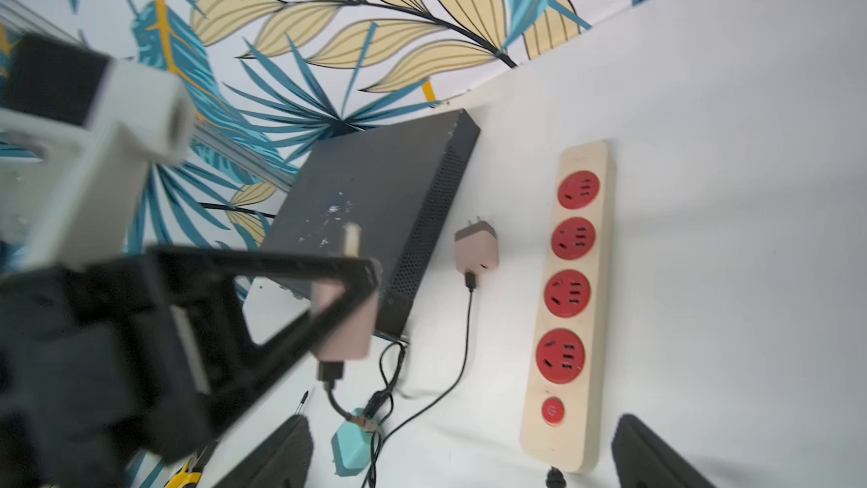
Distance from the jaw tips to the power strip located at (560, 428) along the approach axis? A rough figure will do.
Roughly 0.09 m.
I need to center on the power strip located at (560, 428). Shift left or right?
Right, I think.
